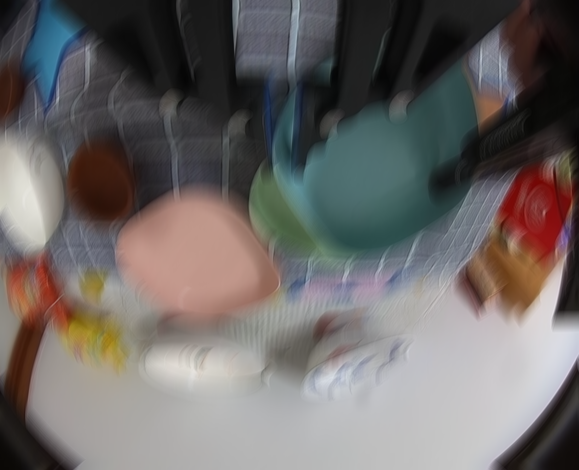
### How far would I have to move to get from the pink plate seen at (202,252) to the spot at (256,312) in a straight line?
4.9 inches.

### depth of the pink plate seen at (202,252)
7.9 inches.

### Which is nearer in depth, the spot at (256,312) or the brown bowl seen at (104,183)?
The brown bowl seen at (104,183).

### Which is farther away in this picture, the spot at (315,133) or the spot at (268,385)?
The spot at (268,385).

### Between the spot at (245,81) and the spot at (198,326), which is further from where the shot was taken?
The spot at (198,326).

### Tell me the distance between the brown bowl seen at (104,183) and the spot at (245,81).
6.4 inches.

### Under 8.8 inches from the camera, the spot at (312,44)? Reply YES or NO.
YES.

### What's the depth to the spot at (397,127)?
5.4 inches.

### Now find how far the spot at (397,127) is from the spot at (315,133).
3.7 inches.

